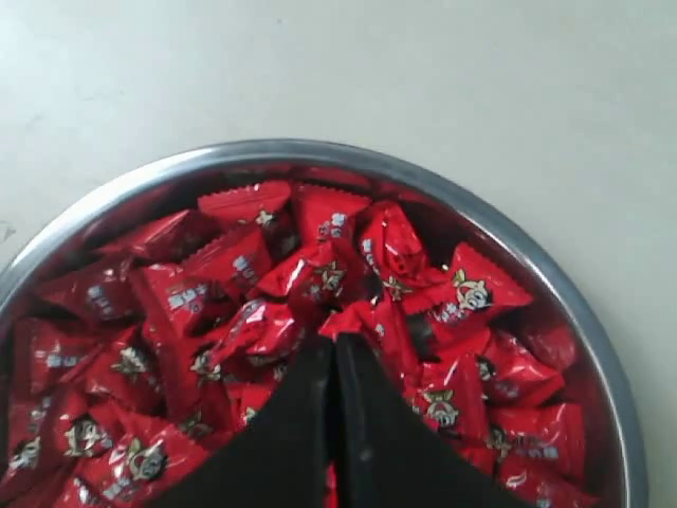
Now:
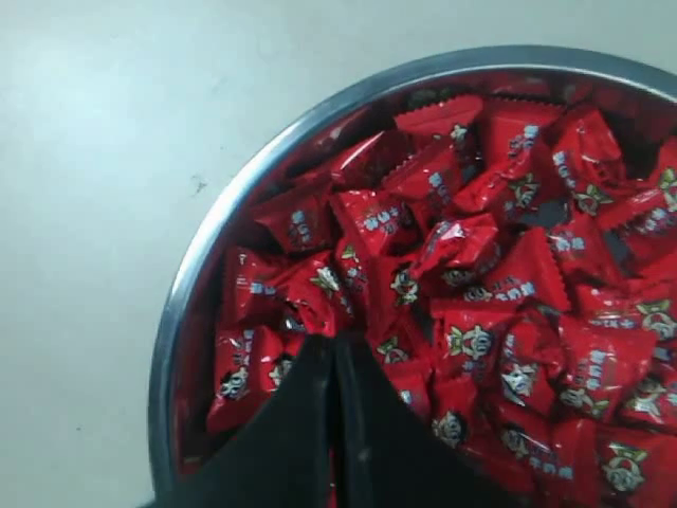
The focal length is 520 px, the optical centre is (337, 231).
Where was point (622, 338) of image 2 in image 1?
hidden
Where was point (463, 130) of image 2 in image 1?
[270, 217]
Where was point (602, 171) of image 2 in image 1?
[401, 265]
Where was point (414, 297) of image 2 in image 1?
[217, 376]
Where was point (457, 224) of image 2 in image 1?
[262, 308]
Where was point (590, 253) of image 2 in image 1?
[389, 339]
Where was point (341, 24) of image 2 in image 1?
[172, 70]
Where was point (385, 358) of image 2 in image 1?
[187, 433]
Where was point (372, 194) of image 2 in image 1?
[178, 270]
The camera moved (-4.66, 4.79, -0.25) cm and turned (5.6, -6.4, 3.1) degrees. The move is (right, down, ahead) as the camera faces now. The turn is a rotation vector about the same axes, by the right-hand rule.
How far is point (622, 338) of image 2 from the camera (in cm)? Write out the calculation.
Match in image 1: hidden, so can't triangulate
Depth ≈ 17.7 cm
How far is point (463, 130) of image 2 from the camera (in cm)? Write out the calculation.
Match in image 1: (270, 217)
Lens distortion: small
Corrected for the turn = (270, 217) rotated by (-5.6, 6.4, -3.1) degrees = (329, 270)
Parallax in y = 270 − 130 = 140 px
Pixels from centre = 270 − 231 = 39 px
Depth = (focal length × move down − pixels from centre × move ahead) ÷ parallax = (520 × 4.79 − 39 × (-0.25)) ÷ 140 = (2490.8 − (-9.75)) ÷ 140 = 2500.55 ÷ 140 = 17.9 cm
